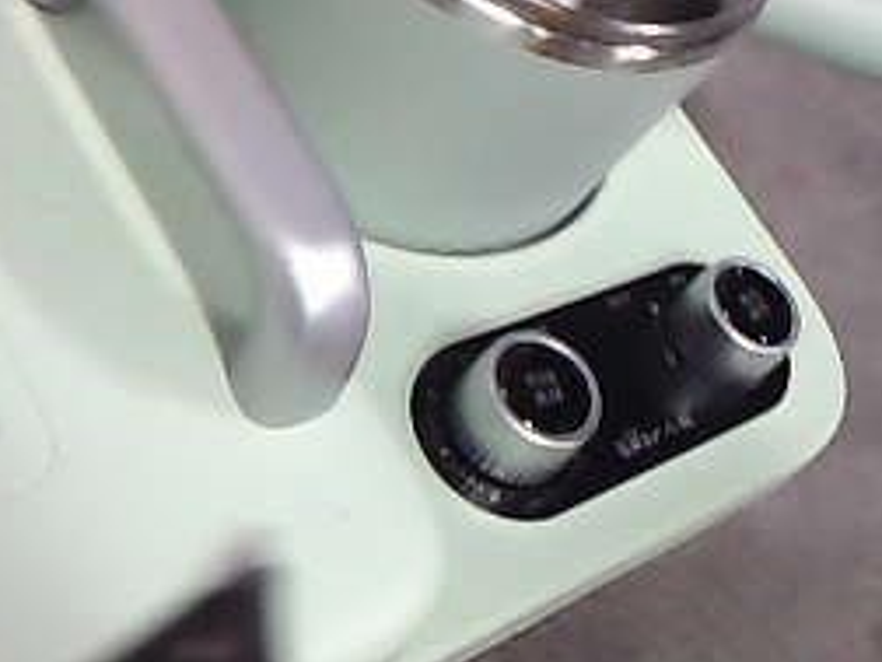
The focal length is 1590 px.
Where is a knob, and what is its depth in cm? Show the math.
Position in the image: (523, 404)
Edges: (470, 460), (577, 354)
Size in the image = √((577 − 470)² + (460 − 354)²) = 151 px
True size ≈ 3.8 cm
Depth = focal length × true size ÷ size in the image = 1590 × 3.8 ÷ 151 = 40.0 cm
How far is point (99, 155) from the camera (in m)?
0.334
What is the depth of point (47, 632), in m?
0.272
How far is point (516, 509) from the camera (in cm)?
37.9
